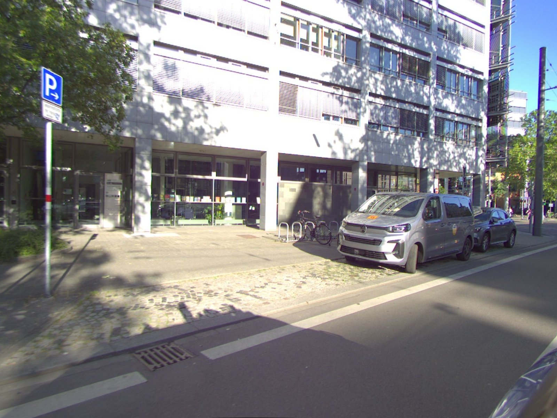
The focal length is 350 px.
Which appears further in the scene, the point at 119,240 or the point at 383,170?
the point at 383,170

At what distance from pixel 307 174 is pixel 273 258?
1588 cm

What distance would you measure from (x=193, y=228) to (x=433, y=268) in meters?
10.4

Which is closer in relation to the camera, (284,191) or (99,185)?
(99,185)

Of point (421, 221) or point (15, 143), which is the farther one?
point (15, 143)

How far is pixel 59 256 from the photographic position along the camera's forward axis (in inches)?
306

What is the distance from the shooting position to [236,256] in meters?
8.72

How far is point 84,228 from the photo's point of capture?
1410 centimetres

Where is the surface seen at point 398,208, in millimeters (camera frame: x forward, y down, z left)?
(8988, -10, -3022)

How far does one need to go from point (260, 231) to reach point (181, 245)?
565 centimetres

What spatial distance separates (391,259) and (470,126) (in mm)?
21770

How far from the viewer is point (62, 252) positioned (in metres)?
8.18

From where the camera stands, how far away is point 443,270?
8.70 m

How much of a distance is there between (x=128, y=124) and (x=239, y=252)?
24.3ft

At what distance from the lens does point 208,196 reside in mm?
17641

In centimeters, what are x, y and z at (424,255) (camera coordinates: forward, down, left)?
(851, 106, -346)

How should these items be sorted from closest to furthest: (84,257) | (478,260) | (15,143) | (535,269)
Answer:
(84,257)
(535,269)
(478,260)
(15,143)

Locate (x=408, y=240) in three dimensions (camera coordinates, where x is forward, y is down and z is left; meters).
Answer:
(7.88, 0.68, -2.86)

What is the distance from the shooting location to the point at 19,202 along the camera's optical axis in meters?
13.8

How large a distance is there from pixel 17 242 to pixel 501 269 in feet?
37.5

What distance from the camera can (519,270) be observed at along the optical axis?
8.77 metres

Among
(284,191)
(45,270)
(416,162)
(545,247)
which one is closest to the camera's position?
(45,270)

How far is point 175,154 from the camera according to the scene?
16.6 metres
